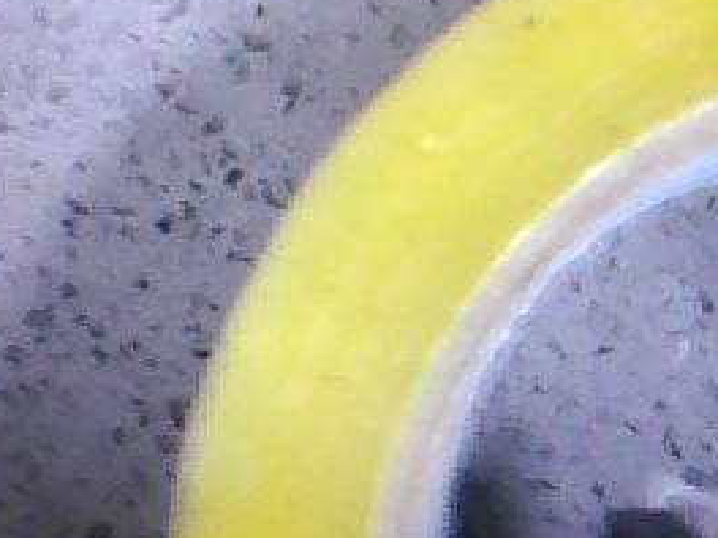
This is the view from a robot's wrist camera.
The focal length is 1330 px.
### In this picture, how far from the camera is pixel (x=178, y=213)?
about 16.1 centimeters

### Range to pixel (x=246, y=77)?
about 16.1 centimeters

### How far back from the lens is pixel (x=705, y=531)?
about 14.7 centimeters

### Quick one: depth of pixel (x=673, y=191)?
about 10.8 centimeters

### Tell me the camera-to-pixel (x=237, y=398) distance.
about 10.4 centimeters

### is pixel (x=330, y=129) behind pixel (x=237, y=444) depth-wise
yep

